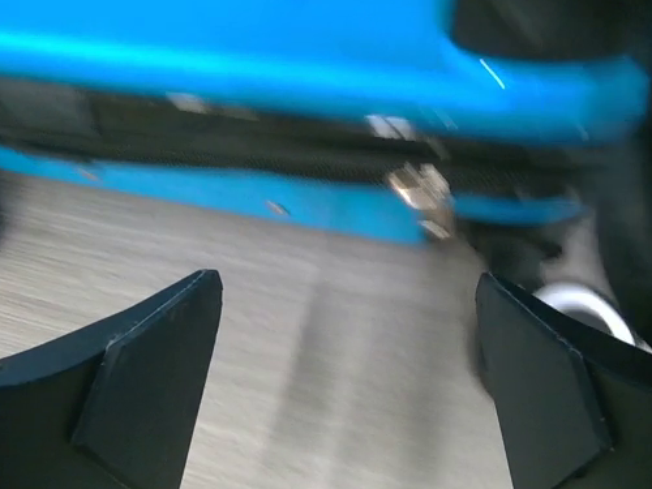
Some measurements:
Compute the norm of the vector from the metal puller at column 419, row 189 to the point at column 527, row 378. Reply in plain English. -> Somewhere around 6.8 cm.
Is the gap between the camera and the metal puller at column 419, row 189 smaller than 30 cm? -> yep
Less than 26 cm from the camera: is that where the point at column 527, row 378 is? -> yep
For this image, determine the depth of the point at column 355, row 381. Reply in plain English. -> It's about 25.0 cm away.
dist the point at column 571, row 184 to the point at column 543, row 419? Reply in plain English. -> Close to 7.7 cm.
Please tell me the depth of the point at column 571, row 184 as seen from the camera. Reply in plain English. -> Estimated at 14.6 cm.
